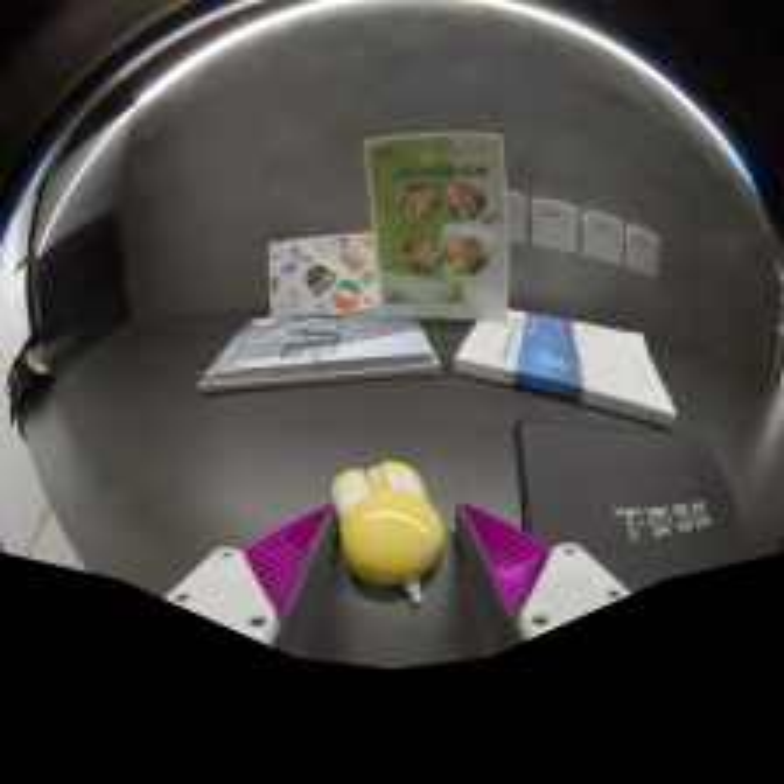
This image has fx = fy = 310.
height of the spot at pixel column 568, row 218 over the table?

21.0 cm

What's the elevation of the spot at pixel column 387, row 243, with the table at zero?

13.6 cm

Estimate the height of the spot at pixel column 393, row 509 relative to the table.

5.7 cm

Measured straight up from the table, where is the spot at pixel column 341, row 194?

23.0 cm

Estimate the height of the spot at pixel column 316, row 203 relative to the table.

21.7 cm

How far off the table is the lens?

18.5 cm

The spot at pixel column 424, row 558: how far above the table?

4.0 cm

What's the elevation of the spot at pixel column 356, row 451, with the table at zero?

0.0 cm

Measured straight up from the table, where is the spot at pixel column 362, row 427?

0.0 cm

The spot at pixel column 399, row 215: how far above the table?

18.2 cm

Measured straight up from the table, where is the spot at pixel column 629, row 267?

14.8 cm

